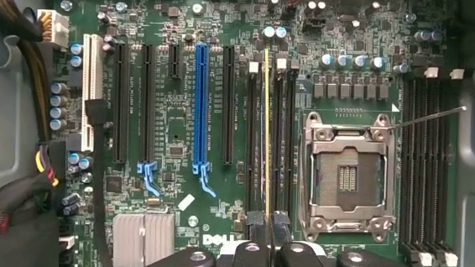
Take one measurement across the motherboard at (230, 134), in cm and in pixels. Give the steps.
Physical span: about 30.9 cm
Endpoints: (66, 141), (456, 125)
Apparent span = sqrt((456 - 66)^2 + (141 - 125)^2) = 390 px
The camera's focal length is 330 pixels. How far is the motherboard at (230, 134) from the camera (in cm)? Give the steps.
Distance from the camera = focal length * physical span / apparent span = 330 * 30.9 / 390 = 26.1 cm
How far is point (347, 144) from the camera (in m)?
0.257
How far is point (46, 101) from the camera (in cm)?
24.5
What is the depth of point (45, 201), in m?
0.227
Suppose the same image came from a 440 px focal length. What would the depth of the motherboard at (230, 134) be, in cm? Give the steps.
Distance from the camera = focal length * physical span / apparent span = 440 * 30.9 / 390 = 34.9 cm
